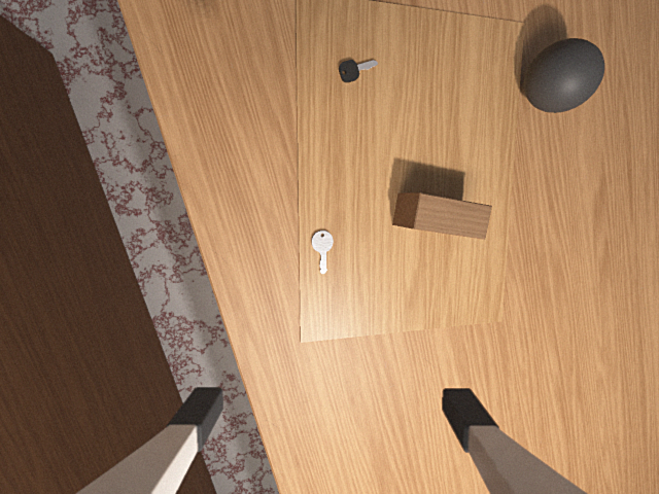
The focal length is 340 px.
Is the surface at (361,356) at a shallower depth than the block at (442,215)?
No

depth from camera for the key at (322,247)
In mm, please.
About 338 millimeters from the camera.

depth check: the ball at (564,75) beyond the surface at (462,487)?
No

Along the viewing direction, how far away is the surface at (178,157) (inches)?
Around 11.8 inches.

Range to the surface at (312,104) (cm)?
Its depth is about 31.9 centimeters.

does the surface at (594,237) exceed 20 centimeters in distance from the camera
Yes

